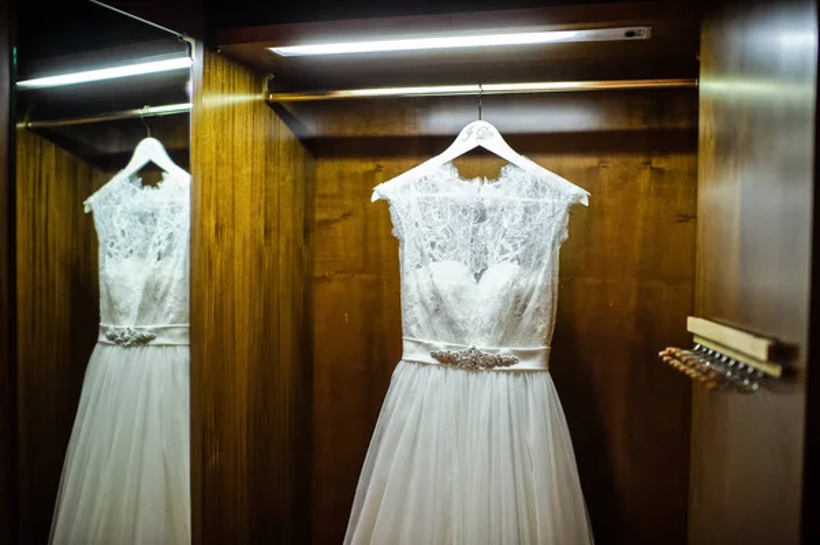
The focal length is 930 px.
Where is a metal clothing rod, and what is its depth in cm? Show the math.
Position in the image: (489, 88)
Edges: (268, 96), (694, 84)
Size in pixels = sqrt((694 - 268)**2 + (96 - 84)**2) = 426 px
True size ~ 87.8 cm
Depth = focal length * true size / size in pixels = 930 * 87.8 / 426 = 191.7 cm
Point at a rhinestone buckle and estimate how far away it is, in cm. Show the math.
Position in the image: (473, 358)
Edges: (431, 355), (517, 362)
Size in pixels = sqrt((517 - 431)**2 + (362 - 355)**2) = 86 px
True size ~ 17.4 cm
Depth = focal length * true size / size in pixels = 930 * 17.4 / 86 = 188.2 cm
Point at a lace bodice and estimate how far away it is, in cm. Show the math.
Position in the image: (479, 254)
Edges: (473, 344), (487, 180)
Size in pixels = sqrt((487 - 473)**2 + (344 - 180)**2) = 165 px
True size ~ 33.4 cm
Depth = focal length * true size / size in pixels = 930 * 33.4 / 165 = 188.3 cm
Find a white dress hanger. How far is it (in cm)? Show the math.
Position in the image: (492, 145)
Edges: (375, 191), (588, 191)
Size in pixels = 588 - 375 = 213 px
True size ~ 44.4 cm
Depth = focal length * true size / size in pixels = 930 * 44.4 / 213 = 193.9 cm
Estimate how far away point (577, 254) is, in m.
2.17
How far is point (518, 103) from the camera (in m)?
2.17
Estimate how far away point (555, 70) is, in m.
2.15
